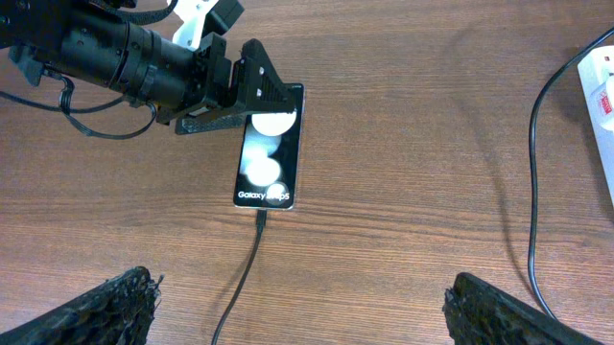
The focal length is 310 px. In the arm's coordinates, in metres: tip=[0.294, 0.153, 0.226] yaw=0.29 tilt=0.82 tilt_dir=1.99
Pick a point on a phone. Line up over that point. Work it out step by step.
Phone: pixel (265, 186)
Spot straight below the gripper: (337, 292)
Offset right in the image ~ -0.078 m
Offset up in the image ~ 0.113 m
Image right, in the arm's axes = (cos(yaw), sin(yaw)) = (cos(0.29), sin(0.29)) = (0.958, 0.286)
Image up, in the arm's axes = (-sin(yaw), cos(yaw)) = (-0.286, 0.958)
Move = offset right * image right + offset up * image up = -0.078 * (0.958, 0.286) + 0.113 * (-0.286, 0.958) = (-0.107, 0.086) m
Target = tip + move = (0.294, 0.153) + (-0.107, 0.086) = (0.187, 0.239) m
Length of the move = sqrt((-0.107)**2 + 0.086**2) = 0.137 m
Already lined up (within 0.02 m)? 0.137 >= 0.02, so no
